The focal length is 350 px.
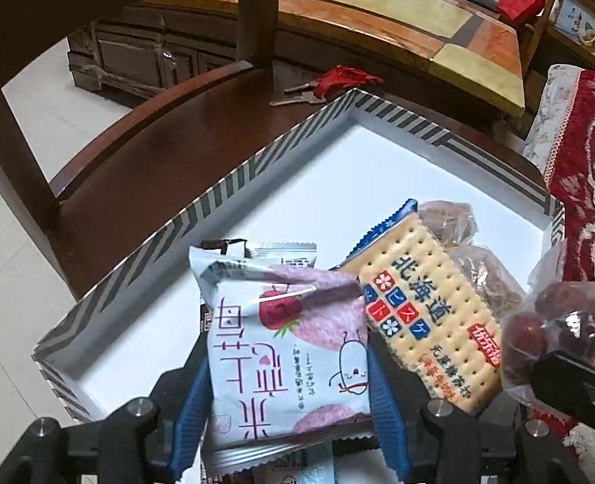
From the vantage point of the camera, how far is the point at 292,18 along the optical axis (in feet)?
1.690

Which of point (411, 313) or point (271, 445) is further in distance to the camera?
point (411, 313)

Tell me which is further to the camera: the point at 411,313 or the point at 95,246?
the point at 95,246

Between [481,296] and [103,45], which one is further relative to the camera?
[103,45]

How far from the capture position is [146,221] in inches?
9.26

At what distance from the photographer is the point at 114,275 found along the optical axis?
6.33 inches

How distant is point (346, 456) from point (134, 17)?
1.045 m

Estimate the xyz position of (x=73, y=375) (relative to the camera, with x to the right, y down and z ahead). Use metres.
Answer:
(-0.124, 0.073, 0.151)

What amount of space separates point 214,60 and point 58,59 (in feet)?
4.399

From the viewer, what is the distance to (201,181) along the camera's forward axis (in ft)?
0.863

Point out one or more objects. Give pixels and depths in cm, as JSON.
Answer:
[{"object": "cracker packet", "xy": [428, 308], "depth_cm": 16.4}]

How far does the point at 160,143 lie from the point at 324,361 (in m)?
0.261

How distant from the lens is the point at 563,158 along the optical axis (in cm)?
37.7

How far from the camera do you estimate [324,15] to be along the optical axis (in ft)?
1.680

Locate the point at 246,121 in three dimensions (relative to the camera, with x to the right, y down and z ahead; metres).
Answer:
(-0.049, -0.117, 0.318)

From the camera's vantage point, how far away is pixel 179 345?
0.579 feet

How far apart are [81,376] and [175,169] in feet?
0.585

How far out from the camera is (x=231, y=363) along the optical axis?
0.320 feet
